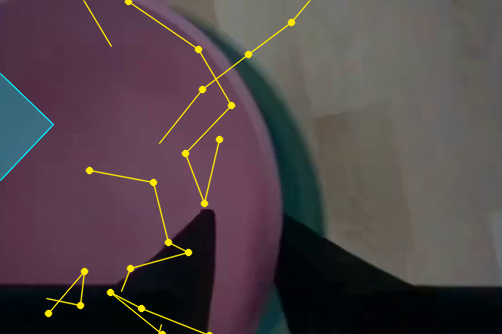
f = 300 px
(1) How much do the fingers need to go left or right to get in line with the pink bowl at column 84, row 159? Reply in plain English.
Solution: Approximately 7.4cm left.
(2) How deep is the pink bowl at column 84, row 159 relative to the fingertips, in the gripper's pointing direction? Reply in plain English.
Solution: 4.2cm or so.
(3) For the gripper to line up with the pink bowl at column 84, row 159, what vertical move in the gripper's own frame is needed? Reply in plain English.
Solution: Offset is 1.1cm up.
